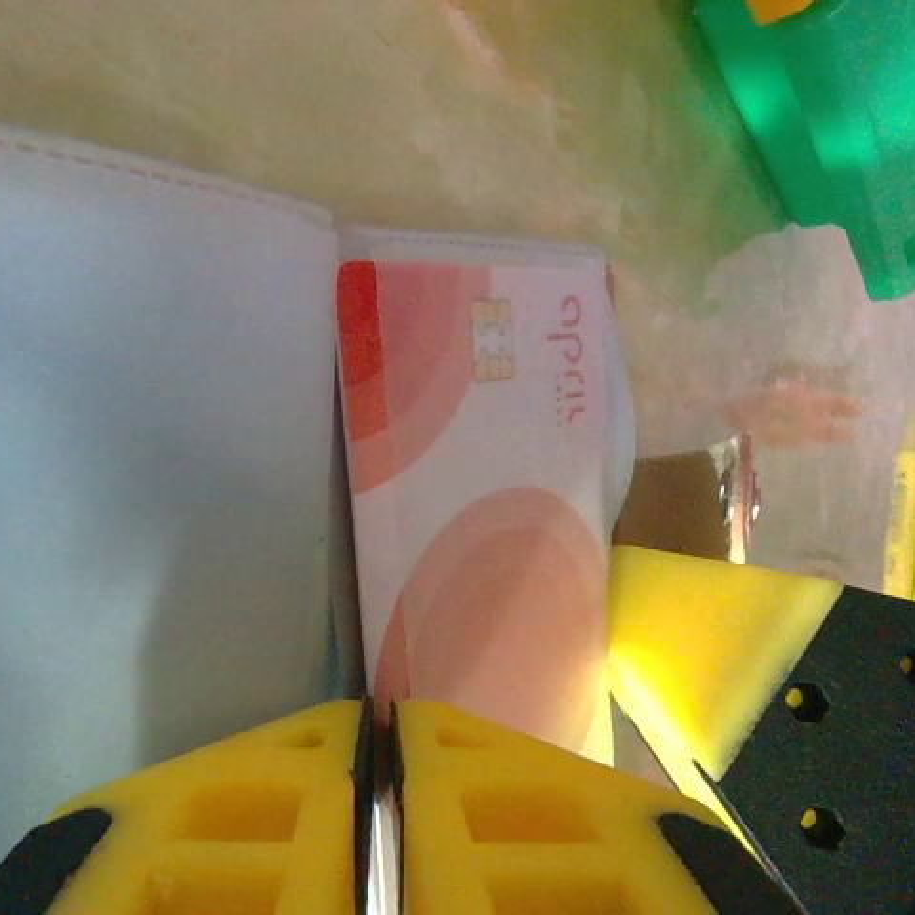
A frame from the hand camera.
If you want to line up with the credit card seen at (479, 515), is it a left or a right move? right
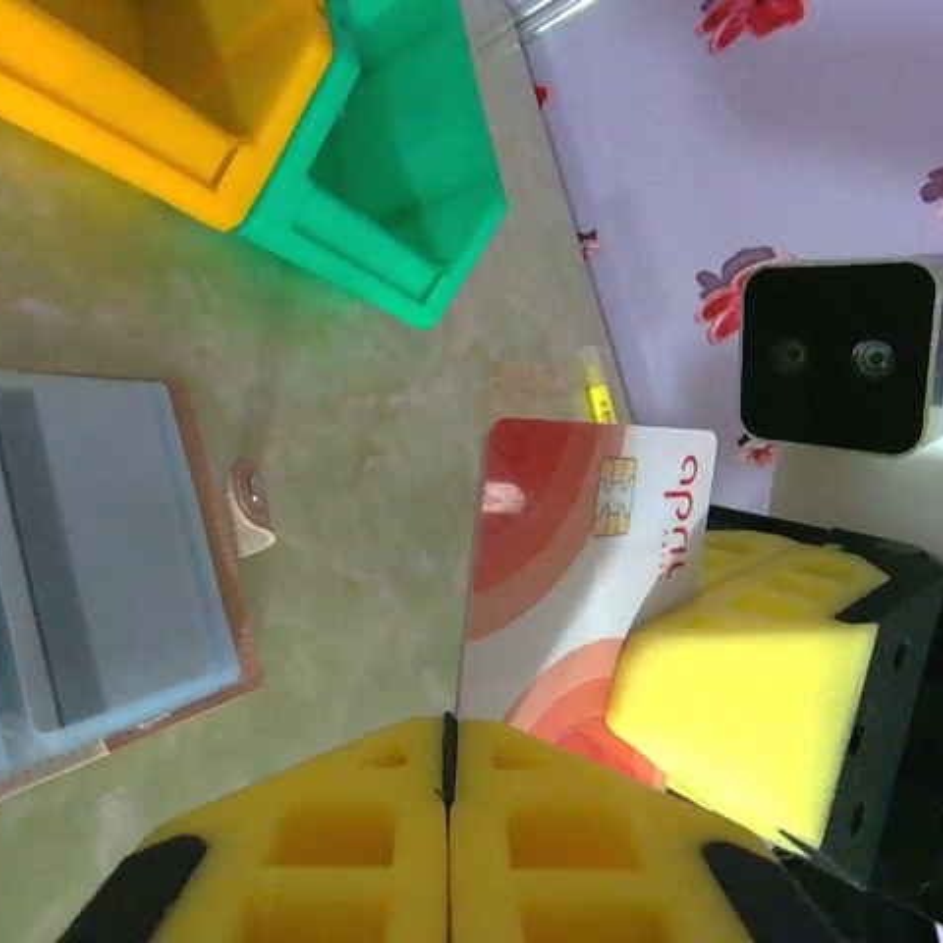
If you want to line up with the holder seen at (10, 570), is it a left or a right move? left
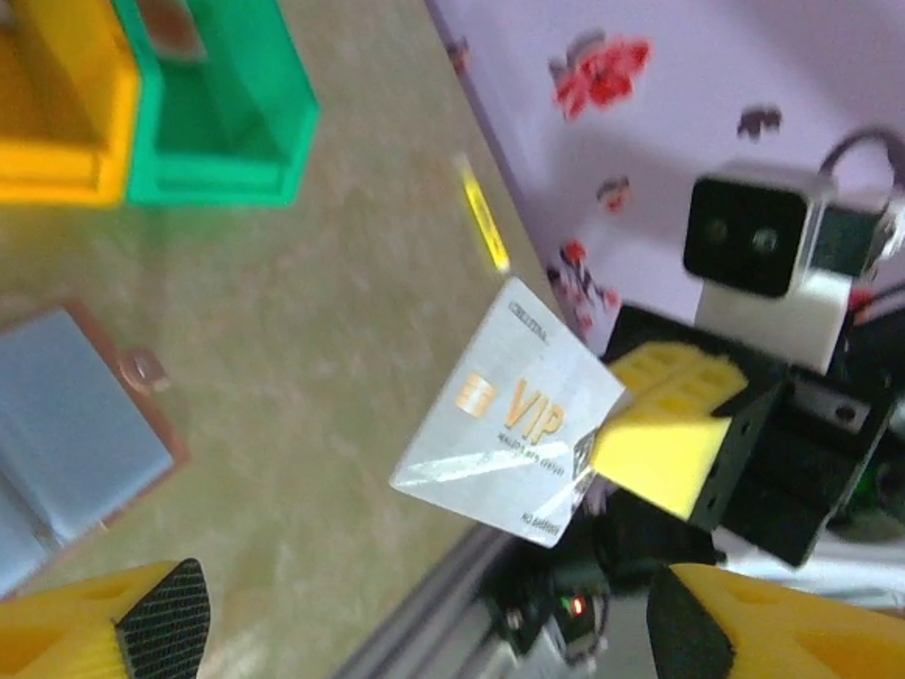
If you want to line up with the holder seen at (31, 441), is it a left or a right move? left
